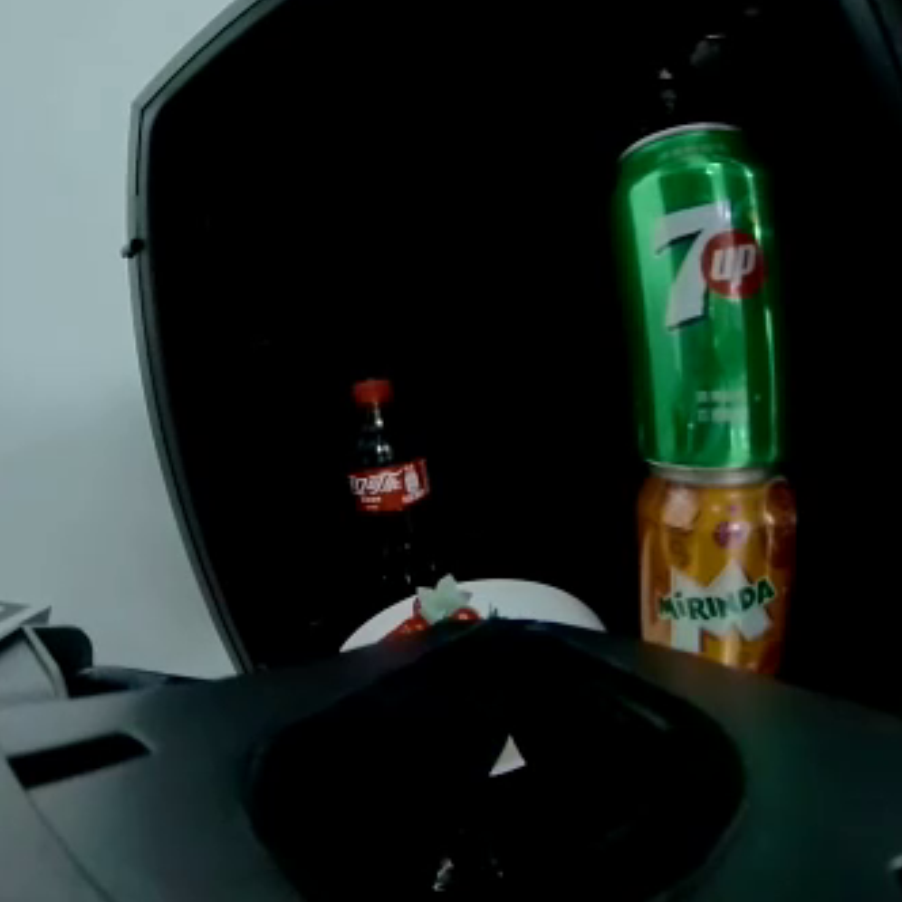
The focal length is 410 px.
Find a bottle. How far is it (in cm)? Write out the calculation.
Location: (389, 479)
Edges: (352, 495), (428, 487)
Span in pixels = sqrt((428 - 352)^2 + (495 - 487)^2) = 76 px
Actual span: about 5.0 cm
Distance = focal length * actual span / span in pixels = 410 * 5.0 / 76 = 27.0 cm
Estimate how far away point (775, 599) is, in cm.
11.4
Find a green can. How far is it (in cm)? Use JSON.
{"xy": [691, 191], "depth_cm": 9.8}
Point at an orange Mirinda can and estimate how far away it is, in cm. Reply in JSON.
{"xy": [715, 533], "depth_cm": 11.5}
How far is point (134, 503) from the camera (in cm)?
17.5
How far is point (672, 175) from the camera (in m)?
0.100
